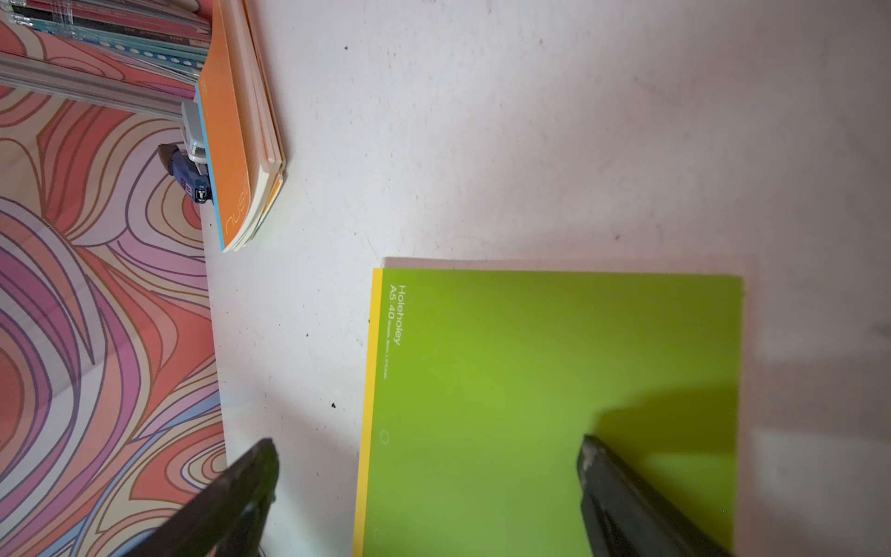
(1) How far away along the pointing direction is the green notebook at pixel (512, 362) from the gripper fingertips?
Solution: about 0.032m
